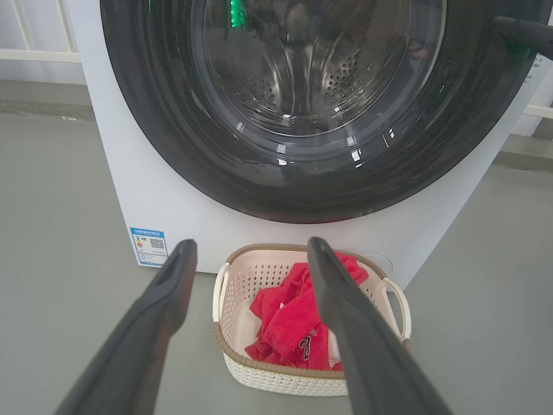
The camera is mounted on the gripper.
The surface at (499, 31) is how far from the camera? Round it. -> ~13 in.
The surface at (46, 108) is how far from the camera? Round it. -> ~39 in.
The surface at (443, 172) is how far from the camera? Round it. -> ~16 in.
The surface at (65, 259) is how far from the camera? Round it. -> ~22 in.
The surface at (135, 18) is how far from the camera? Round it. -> ~12 in.
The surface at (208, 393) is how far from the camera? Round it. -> ~17 in.
